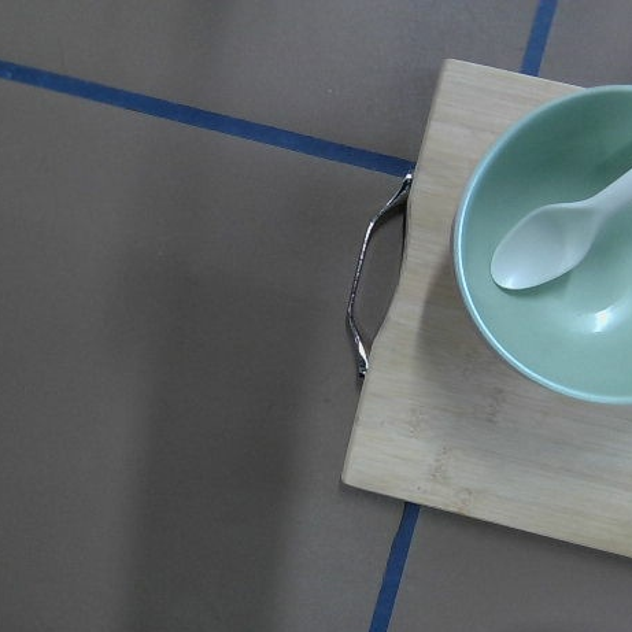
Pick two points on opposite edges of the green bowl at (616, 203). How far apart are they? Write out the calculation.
True size ~ 13.6 cm
Opposite edges: (616, 87), (616, 402)
Size in the image = 402 - 87 = 315 px
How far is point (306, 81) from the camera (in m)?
0.357
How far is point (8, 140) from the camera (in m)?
0.365
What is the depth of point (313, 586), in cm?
36.2
